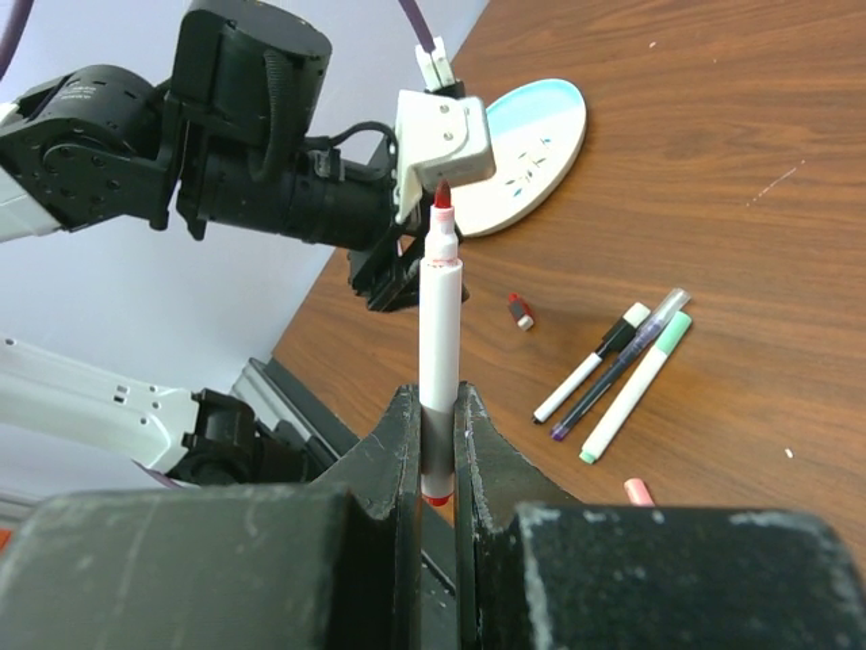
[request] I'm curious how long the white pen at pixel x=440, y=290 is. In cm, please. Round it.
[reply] close to 8 cm
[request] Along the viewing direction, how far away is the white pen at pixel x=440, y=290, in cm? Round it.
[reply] 11 cm from the camera.
